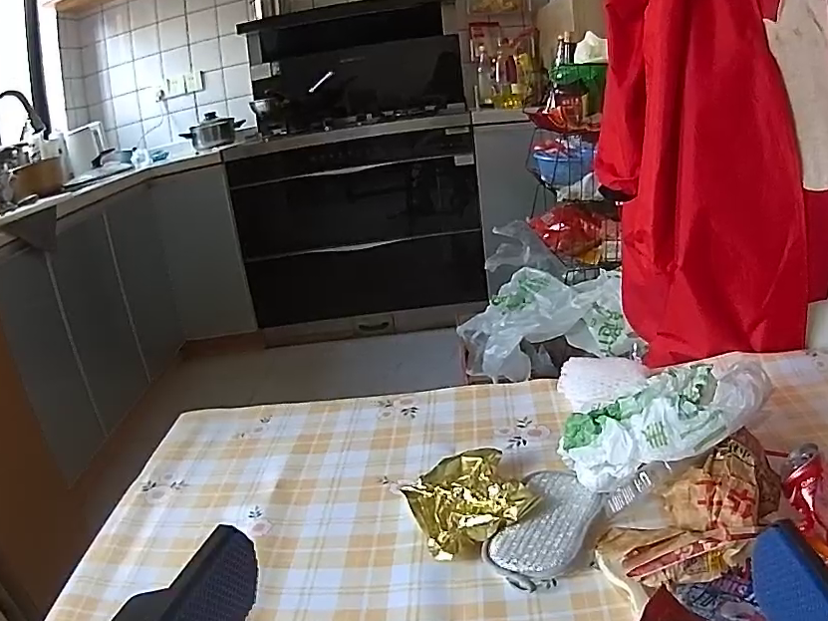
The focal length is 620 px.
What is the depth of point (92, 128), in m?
2.110
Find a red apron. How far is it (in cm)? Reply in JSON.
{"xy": [713, 167], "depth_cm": 74.2}
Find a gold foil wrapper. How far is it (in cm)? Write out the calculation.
Pixel: (464, 501)
Opposite edges: (418, 527), (513, 476)
Size in pixels = sqrt((513 - 418)**2 + (527 - 476)**2) = 108 px
Real size ~ 11.3 cm
Distance from the camera = focal length * real size / size in pixels = 620 * 11.3 / 108 = 64.9 cm
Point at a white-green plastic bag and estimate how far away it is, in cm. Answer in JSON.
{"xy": [654, 422], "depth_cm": 51.3}
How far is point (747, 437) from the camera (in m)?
0.508
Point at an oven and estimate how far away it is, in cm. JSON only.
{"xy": [360, 232], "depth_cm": 215.6}
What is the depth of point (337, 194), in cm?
208.7
